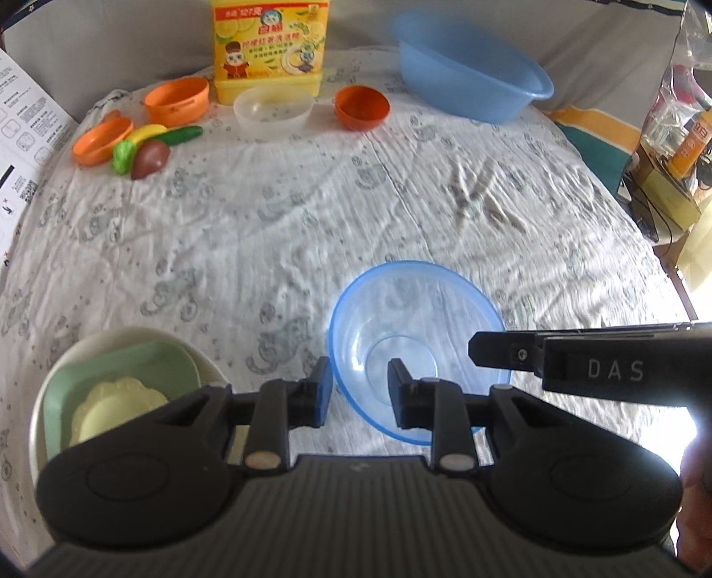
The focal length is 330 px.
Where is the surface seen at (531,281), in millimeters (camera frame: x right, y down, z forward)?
(162, -3, 282)

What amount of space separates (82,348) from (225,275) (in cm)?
13.1

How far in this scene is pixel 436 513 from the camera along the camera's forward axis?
0.047 metres

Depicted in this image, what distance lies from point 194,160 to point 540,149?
0.487 meters

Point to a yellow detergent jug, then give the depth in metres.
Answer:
(269, 45), 0.318 metres

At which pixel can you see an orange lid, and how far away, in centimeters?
(101, 141), 31.3 centimeters

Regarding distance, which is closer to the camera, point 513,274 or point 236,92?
point 513,274

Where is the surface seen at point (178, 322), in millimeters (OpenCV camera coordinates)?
(-133, 28, 217)

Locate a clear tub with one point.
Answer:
[273,111]

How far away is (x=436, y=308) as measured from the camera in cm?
17.5

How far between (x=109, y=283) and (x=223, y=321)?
0.389 ft

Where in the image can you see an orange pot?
[177,101]

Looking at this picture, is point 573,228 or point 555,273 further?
point 573,228

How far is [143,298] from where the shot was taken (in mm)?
222

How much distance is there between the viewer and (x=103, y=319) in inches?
8.07

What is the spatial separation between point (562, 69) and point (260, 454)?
794mm

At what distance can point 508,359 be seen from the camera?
121 mm

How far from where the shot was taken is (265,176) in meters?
0.306

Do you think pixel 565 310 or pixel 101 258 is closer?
pixel 101 258

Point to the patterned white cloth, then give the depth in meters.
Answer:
[312,222], 0.284 meters

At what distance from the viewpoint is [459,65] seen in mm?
334

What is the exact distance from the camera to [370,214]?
0.979ft

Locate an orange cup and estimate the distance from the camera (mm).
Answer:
[362,108], 368 mm
